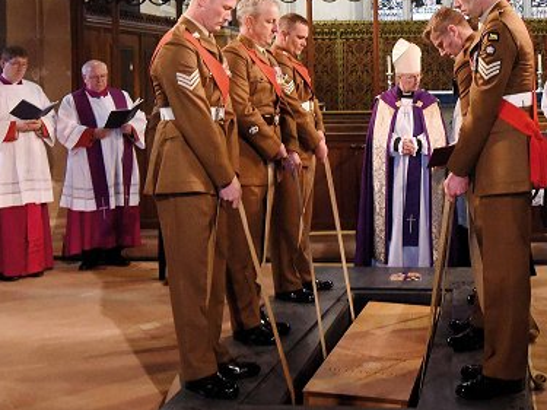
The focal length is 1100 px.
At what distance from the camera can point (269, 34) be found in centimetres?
551

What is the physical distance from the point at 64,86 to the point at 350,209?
2.74 m

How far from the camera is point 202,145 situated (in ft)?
13.5

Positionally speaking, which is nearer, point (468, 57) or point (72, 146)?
point (468, 57)

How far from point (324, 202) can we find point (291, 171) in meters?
3.94

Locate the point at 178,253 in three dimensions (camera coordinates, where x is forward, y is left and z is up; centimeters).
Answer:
(414, 36, -18)

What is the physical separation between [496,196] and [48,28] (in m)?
6.04

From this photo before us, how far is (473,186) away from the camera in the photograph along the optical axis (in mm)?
4242

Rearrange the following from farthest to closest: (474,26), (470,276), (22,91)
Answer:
1. (22,91)
2. (470,276)
3. (474,26)

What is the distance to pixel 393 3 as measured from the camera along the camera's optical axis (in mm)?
16099

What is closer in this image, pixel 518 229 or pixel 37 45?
pixel 518 229

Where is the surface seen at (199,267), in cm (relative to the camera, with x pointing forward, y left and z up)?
(414, 28, -24)

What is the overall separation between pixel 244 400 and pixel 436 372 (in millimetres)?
894

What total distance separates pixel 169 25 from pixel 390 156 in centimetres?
374

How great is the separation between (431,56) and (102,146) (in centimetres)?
562

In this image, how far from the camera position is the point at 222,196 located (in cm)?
420

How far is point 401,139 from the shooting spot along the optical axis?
25.2ft

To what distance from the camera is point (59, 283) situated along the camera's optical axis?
25.8 feet

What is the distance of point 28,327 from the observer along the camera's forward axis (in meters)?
6.21

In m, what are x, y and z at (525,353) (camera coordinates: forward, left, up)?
(4.10, -0.92, -0.55)

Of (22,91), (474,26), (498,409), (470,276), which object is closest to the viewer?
(498,409)

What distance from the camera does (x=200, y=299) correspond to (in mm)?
4125
